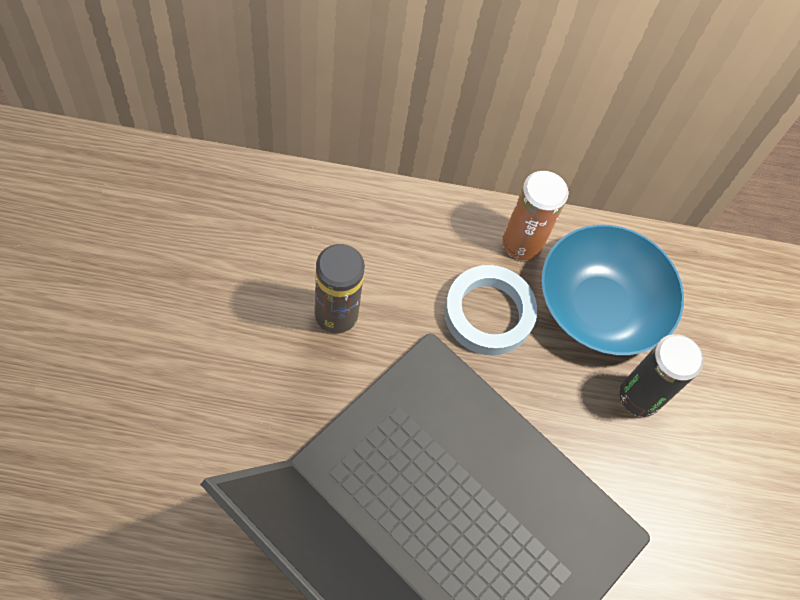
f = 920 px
Q: the camera and the can seen at column 534, row 215 less than 580 millimetres apart?
a: No
b: Yes
A: a: No
Q: Distance from camera to the spot at pixel column 548, row 276: does it exceed 650 millimetres?
a: No
b: Yes
A: b: Yes
Q: The spot at pixel column 599, row 577 is how far from the camera?
a: 223 millimetres
b: 2111 millimetres
c: 471 millimetres
d: 998 millimetres
A: d: 998 millimetres
Q: The spot at pixel column 521, row 422 — depth?
a: 1065 millimetres
b: 2078 millimetres
A: a: 1065 millimetres
